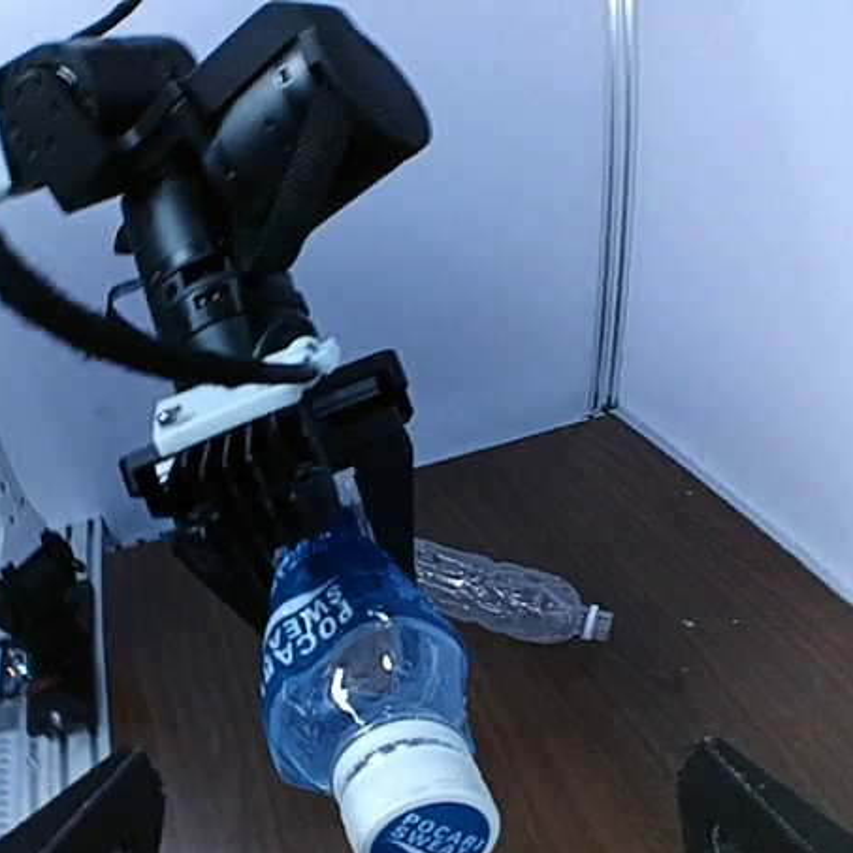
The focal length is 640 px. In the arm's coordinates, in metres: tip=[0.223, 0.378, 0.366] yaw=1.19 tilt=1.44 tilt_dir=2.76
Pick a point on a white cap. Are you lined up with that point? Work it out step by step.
White cap: pixel (417, 808)
Where the gripper would land, going straight down: (426, 839)
Gap right in the image: about -0.001 m
Gap up in the image: about 0.005 m
Image right, in the arm's axes = (cos(yaw), sin(yaw)) = (cos(1.19), sin(1.19)) = (0.372, 0.928)
Image up, in the arm's axes = (-sin(yaw), cos(yaw)) = (-0.928, 0.372)
Move = gap right * image right + gap up * image up = -0.001 * (0.372, 0.928) + 0.005 * (-0.928, 0.372) = (-0.005, 0.001) m
Goal = tip + move = (0.223, 0.378) + (-0.005, 0.001) = (0.218, 0.379) m
Length of the move = sqrt((-0.005)^2 + 0.001^2) = 0.005 m
Lined up (within 0.02 m)? 0.005 < 0.02, so yes
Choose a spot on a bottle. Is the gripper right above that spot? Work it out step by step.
Bottle: pixel (368, 667)
Where the gripper would land, going straight down: (426, 839)
Gap right in the image: about -0.012 m
Gap up in the image: about 0.045 m
Image right, in the arm's axes = (cos(yaw), sin(yaw)) = (cos(1.19), sin(1.19)) = (0.372, 0.928)
Image up, in the arm's axes = (-sin(yaw), cos(yaw)) = (-0.928, 0.372)
Move = gap right * image right + gap up * image up = -0.012 * (0.372, 0.928) + 0.045 * (-0.928, 0.372) = (-0.046, 0.006) m
Goal = tip + move = (0.223, 0.378) + (-0.046, 0.006) = (0.177, 0.384) m
Length of the move = sqrt((-0.046)^2 + 0.006^2) = 0.046 m
Lined up (within 0.02 m)? 0.046 >= 0.02, so no
